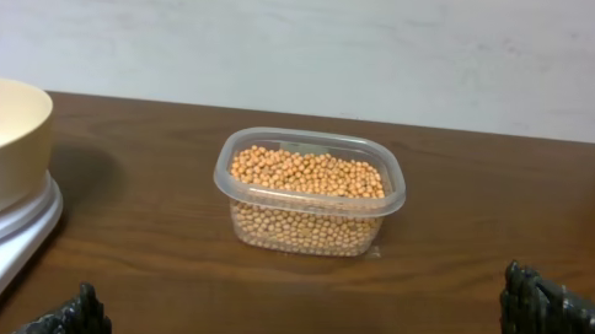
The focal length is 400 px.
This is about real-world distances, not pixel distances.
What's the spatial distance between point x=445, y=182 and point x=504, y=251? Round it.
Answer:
12 centimetres
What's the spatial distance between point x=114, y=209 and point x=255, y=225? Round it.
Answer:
14 centimetres
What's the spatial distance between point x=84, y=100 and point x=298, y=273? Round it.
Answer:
44 centimetres
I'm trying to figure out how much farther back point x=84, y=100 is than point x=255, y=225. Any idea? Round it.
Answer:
25 centimetres
